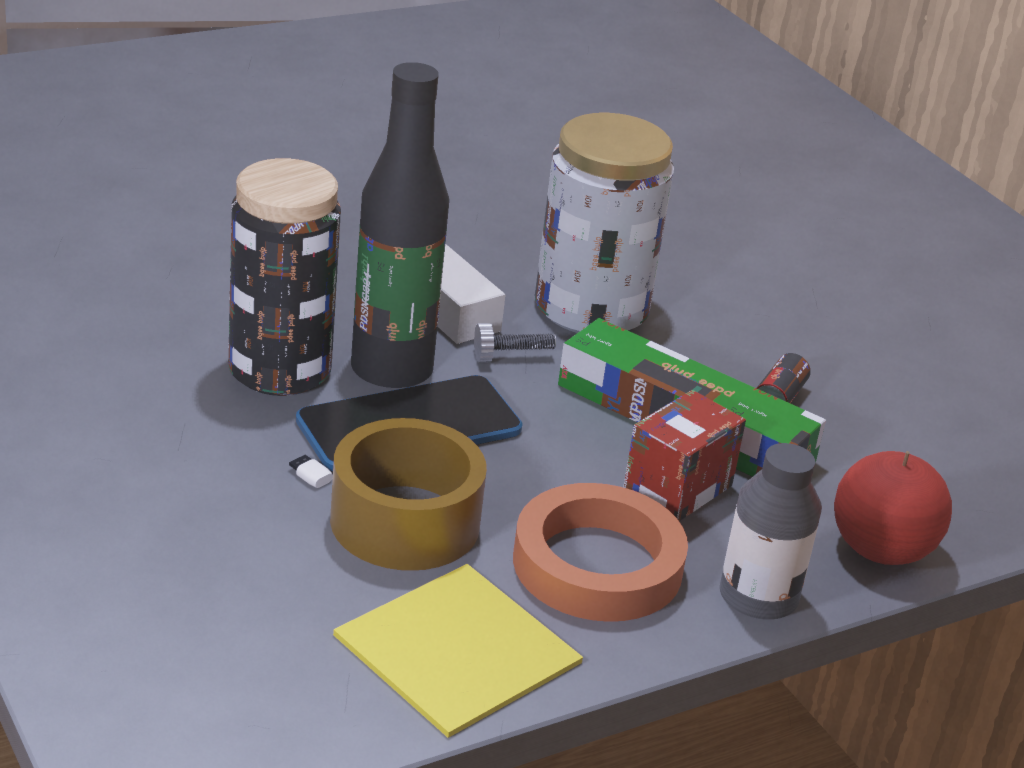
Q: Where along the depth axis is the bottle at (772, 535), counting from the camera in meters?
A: 1.13
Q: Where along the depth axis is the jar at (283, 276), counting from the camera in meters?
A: 1.25
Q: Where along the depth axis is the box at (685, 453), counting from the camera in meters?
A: 1.21
